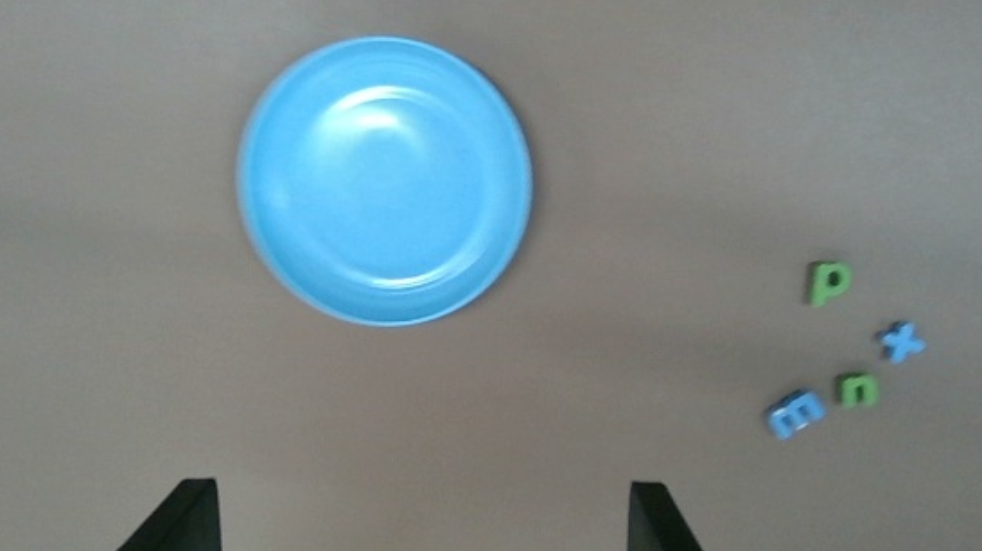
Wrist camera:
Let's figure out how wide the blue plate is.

The blue plate: about 20.3 centimeters.

